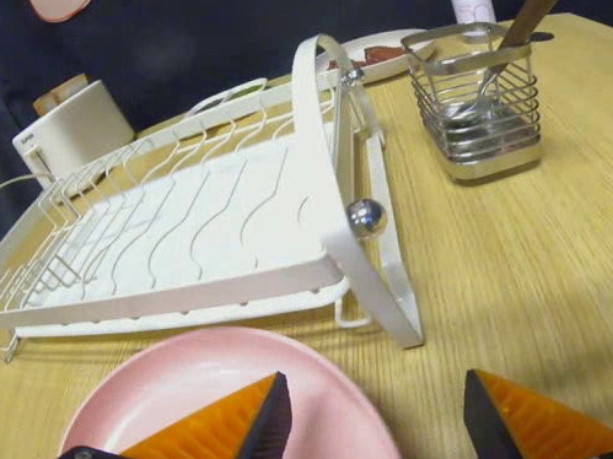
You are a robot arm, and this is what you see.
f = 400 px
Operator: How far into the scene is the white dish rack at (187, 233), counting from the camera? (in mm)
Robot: 338 mm
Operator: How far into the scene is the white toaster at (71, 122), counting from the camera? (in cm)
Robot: 55.8 cm
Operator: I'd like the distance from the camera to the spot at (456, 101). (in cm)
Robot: 21.9 cm
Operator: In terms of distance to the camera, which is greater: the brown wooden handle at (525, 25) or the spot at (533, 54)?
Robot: The spot at (533, 54)
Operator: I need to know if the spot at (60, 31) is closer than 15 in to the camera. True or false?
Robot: False
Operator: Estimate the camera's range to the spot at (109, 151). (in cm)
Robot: 64.9 cm
